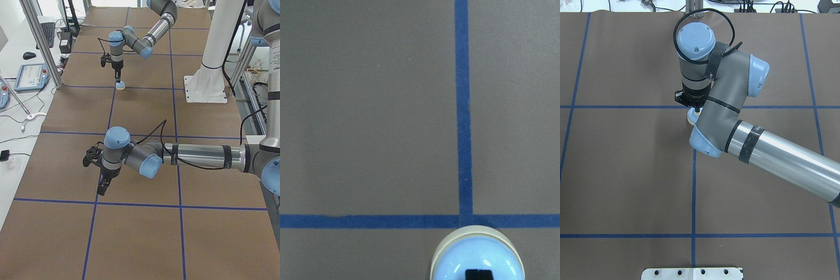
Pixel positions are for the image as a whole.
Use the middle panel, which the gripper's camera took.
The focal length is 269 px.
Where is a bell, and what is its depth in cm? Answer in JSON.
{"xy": [477, 252], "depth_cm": 16.2}
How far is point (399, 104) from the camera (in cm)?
19.7
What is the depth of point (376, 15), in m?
0.20
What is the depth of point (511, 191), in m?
0.20
